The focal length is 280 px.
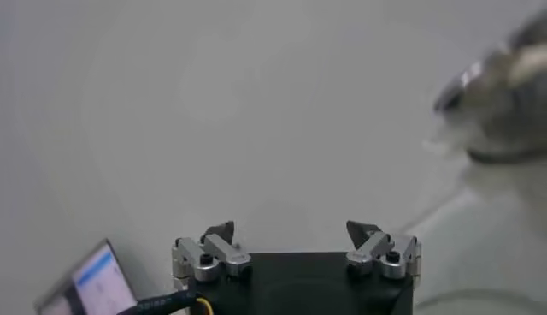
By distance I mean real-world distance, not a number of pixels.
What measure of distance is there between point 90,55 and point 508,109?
914 millimetres

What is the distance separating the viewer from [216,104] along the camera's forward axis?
703mm

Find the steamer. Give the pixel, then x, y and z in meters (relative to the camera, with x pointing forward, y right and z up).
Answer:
[503, 94], at (0.239, 0.196, 0.056)

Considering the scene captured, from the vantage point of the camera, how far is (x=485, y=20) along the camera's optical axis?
571 millimetres

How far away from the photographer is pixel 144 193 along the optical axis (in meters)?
0.766

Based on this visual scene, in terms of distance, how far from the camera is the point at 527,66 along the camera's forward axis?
1.169ft

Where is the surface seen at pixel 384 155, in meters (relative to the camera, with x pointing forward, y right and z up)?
(0.636, 0.245, 0.011)

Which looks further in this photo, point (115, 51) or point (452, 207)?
point (115, 51)

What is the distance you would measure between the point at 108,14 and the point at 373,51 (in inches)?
27.08

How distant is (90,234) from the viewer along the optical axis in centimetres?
81.4

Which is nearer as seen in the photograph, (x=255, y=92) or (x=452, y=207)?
(x=452, y=207)

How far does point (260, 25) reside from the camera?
0.662 metres

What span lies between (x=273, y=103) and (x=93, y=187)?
574 millimetres

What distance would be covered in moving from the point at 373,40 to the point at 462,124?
0.391 meters

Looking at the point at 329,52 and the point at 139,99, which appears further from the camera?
the point at 139,99

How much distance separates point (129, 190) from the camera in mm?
775

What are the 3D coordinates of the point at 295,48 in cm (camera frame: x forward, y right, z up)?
(65.1, 4.4, 25.9)

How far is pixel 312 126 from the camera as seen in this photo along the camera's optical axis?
2.168ft
